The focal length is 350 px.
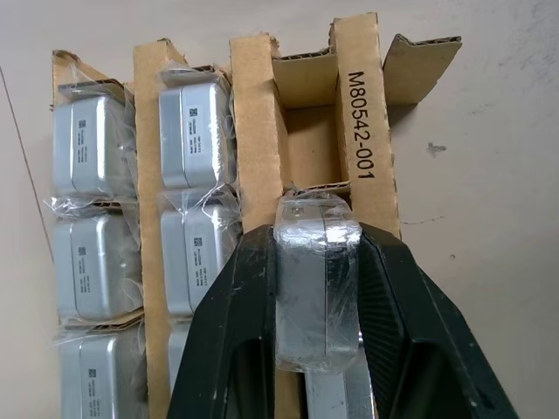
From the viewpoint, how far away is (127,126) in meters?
0.140

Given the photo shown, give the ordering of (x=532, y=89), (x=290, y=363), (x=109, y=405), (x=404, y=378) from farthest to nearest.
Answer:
(x=532, y=89)
(x=109, y=405)
(x=290, y=363)
(x=404, y=378)

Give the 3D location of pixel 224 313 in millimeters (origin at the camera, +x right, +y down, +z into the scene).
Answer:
(-10, 19, 65)

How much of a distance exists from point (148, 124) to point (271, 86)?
51 mm

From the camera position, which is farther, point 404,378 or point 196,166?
point 196,166

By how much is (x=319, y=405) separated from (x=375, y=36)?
134mm

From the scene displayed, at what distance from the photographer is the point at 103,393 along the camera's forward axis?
122 mm

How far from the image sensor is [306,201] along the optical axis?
0.375 ft

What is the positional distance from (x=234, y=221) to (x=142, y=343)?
6.1cm

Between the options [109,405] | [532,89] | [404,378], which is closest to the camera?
[404,378]

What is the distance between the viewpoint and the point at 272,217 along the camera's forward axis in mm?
128

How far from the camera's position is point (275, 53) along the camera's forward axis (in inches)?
5.62

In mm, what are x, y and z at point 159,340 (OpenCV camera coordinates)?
(-46, 49, 131)

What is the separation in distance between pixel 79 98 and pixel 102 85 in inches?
0.41

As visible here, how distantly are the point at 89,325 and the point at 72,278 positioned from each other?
0.019 meters

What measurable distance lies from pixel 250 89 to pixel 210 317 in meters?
0.098

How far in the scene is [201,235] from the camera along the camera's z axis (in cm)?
12.0

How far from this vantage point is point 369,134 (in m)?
0.128

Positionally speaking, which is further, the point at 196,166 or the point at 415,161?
the point at 415,161

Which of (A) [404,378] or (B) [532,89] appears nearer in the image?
(A) [404,378]

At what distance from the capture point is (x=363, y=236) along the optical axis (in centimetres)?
8.7

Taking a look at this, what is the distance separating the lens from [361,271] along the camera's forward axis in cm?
8.4

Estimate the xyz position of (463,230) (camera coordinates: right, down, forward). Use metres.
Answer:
(0.084, 0.009, 0.156)
